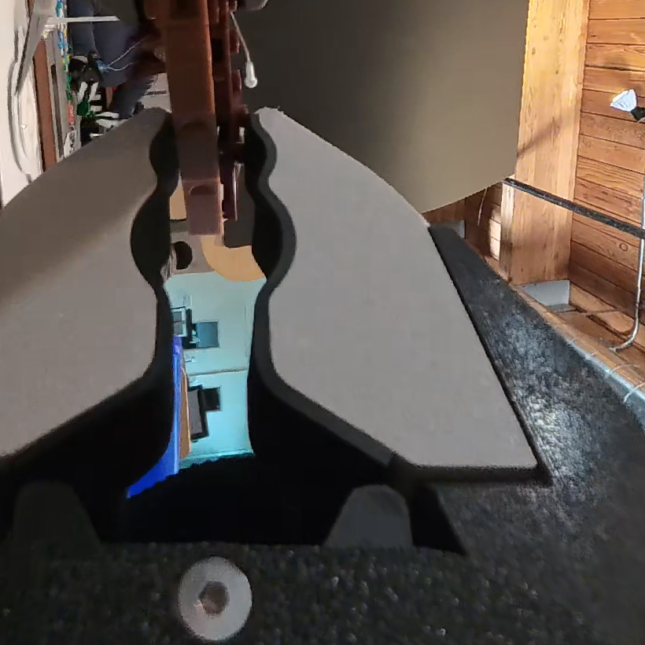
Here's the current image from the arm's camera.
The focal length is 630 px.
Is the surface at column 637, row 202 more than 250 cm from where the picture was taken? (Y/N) Y
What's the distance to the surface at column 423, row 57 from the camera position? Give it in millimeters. ~610 mm
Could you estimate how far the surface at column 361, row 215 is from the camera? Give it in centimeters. ~9.9 cm
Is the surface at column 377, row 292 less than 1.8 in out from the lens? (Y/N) N
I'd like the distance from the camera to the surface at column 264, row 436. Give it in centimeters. ~8.2 cm
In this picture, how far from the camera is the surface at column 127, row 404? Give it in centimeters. ~7.1 cm
